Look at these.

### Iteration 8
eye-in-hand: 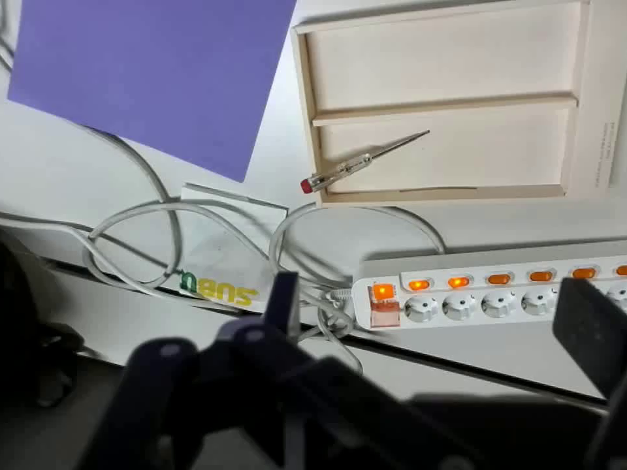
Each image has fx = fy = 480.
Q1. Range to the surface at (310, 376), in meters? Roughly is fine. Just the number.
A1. 0.09

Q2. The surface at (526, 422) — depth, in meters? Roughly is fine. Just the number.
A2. 0.09

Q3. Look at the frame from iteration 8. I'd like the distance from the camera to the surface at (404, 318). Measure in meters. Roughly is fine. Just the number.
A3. 0.54

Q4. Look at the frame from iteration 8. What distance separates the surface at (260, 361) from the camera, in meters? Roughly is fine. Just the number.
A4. 0.11


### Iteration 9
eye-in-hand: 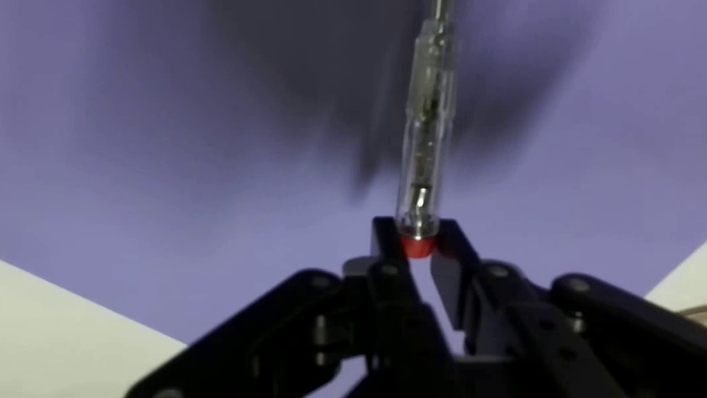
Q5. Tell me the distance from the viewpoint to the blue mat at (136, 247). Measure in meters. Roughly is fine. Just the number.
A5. 0.22

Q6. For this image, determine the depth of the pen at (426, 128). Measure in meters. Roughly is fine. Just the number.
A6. 0.16

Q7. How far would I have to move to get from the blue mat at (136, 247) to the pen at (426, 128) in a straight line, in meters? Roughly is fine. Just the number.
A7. 0.14

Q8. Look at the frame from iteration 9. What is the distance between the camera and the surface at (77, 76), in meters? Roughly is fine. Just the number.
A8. 0.18

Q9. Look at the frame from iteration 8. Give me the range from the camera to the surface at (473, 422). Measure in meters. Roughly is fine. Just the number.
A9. 0.09

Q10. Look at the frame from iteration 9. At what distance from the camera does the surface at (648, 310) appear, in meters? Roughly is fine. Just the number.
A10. 0.11

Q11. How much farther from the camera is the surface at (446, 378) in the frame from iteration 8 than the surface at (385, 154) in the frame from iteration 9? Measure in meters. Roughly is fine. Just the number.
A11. 0.43

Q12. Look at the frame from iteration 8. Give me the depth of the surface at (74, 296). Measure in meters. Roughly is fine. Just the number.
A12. 0.69

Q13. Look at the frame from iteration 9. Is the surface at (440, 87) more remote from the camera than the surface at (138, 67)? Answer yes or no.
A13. No.

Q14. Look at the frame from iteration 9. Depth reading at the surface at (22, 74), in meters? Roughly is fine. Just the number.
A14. 0.18

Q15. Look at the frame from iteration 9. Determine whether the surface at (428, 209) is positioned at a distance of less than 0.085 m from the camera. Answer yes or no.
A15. No.

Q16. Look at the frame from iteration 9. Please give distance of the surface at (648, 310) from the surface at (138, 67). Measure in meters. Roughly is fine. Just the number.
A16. 0.18

